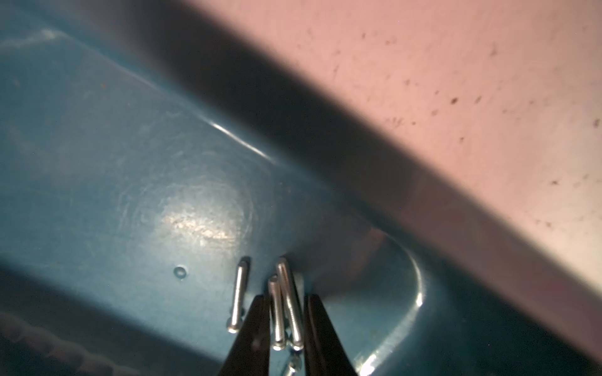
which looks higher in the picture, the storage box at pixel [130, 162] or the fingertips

The storage box at pixel [130, 162].

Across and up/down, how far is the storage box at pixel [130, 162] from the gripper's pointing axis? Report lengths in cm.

Left by 6.5 cm, then up by 5.9 cm.

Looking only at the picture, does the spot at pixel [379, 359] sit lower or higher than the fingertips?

Lower.

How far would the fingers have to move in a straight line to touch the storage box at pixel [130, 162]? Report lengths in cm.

8.9 cm.

